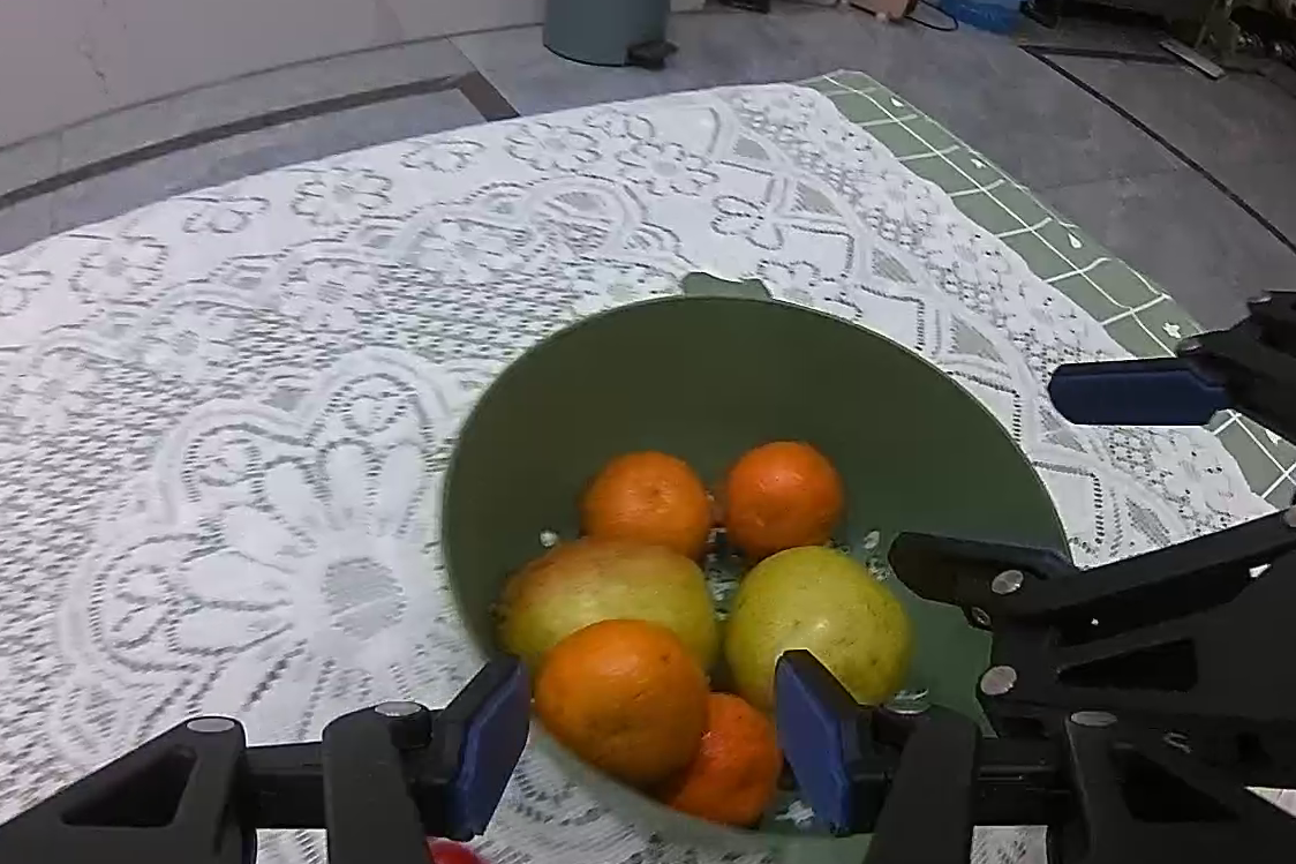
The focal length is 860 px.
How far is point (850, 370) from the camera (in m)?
0.32
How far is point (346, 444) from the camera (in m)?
0.35
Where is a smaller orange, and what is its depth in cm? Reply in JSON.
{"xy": [648, 495], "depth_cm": 30.6}
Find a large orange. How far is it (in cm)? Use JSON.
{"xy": [623, 693], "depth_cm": 20.8}
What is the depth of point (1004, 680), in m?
0.15
